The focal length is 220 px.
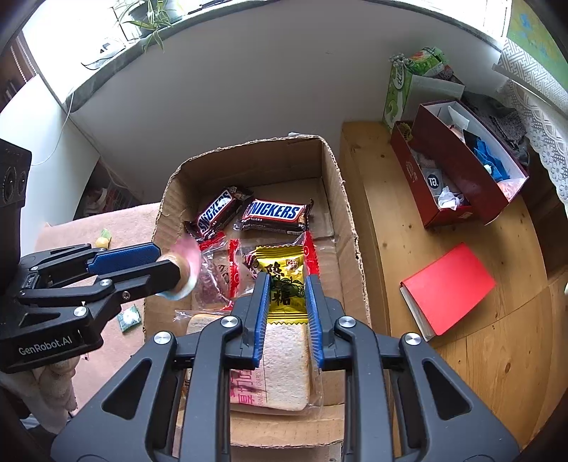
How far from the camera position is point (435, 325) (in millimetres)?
319

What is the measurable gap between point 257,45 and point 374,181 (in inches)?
18.91

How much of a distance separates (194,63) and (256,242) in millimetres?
552

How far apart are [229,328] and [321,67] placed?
0.643m

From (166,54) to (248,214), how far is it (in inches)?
22.00

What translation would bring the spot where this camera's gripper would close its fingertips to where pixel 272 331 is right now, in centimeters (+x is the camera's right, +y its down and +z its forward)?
(-1.1, 4.2, 1.8)

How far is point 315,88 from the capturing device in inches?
21.84

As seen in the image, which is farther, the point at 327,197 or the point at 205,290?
the point at 327,197

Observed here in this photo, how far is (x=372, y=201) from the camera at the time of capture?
0.520m

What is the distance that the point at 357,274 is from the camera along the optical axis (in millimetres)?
147

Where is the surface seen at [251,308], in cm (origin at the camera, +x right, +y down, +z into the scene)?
(-1.5, 3.7, 9.0)

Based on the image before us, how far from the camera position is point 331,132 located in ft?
2.334

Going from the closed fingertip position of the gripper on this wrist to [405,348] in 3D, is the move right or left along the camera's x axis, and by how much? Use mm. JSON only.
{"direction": "right", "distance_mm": 42}

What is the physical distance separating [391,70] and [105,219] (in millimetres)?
795

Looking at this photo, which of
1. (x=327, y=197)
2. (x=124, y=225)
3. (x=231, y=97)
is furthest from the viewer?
(x=231, y=97)

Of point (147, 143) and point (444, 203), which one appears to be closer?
point (444, 203)

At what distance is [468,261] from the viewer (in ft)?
1.230

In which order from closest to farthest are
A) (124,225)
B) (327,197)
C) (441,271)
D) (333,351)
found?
(333,351), (327,197), (124,225), (441,271)

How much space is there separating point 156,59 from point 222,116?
0.969ft

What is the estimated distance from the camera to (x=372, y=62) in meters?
0.458

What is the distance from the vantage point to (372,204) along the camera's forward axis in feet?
1.694

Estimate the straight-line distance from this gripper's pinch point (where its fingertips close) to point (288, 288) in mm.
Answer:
7

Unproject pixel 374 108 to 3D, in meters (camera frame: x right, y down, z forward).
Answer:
(0.297, -0.385, 0.610)

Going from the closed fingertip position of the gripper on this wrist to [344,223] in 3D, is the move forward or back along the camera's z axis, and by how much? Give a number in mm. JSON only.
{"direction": "forward", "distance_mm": 44}

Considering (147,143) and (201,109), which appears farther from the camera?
(147,143)

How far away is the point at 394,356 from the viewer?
6.2cm

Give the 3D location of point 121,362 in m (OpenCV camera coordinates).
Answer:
(-0.215, 0.181, 0.182)
